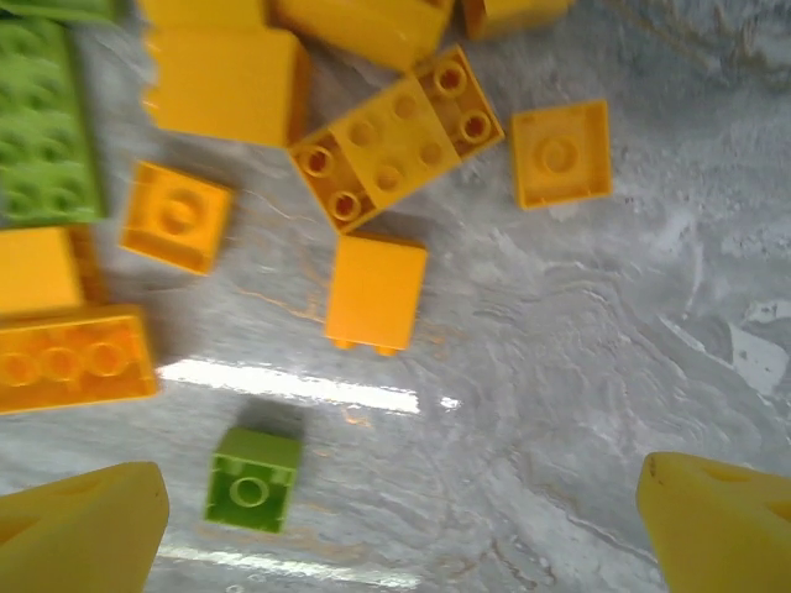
(1) narrower than 10 mm, the green brick near x=253, y=463? Reply YES or NO.
Solution: NO
